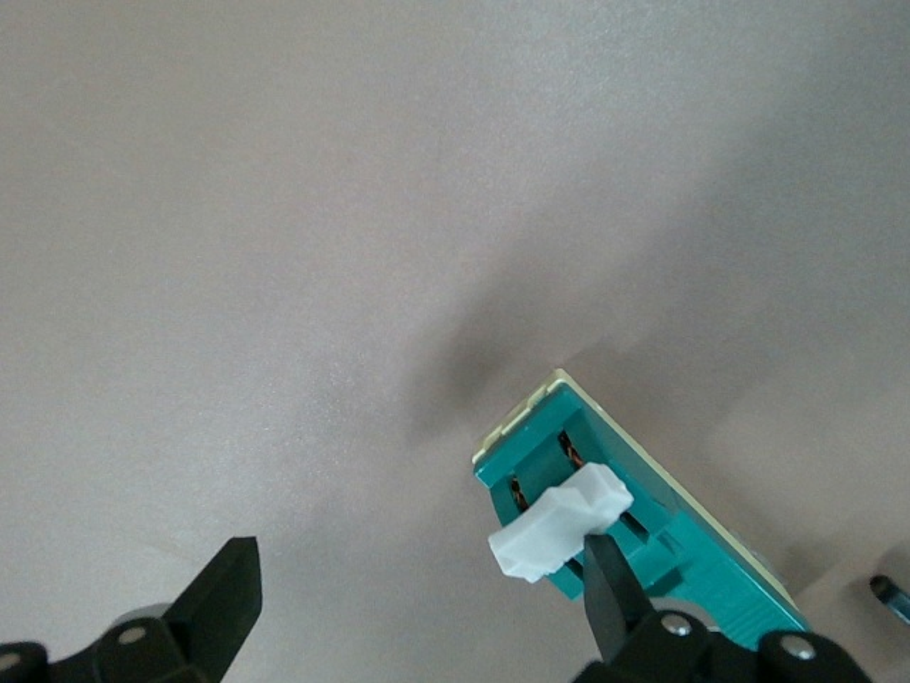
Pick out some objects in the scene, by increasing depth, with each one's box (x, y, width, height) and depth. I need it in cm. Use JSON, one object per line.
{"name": "white plastic piece", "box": [488, 462, 145, 121], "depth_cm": 15.0}
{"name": "teal plastic box", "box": [473, 370, 335, 279], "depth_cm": 17.3}

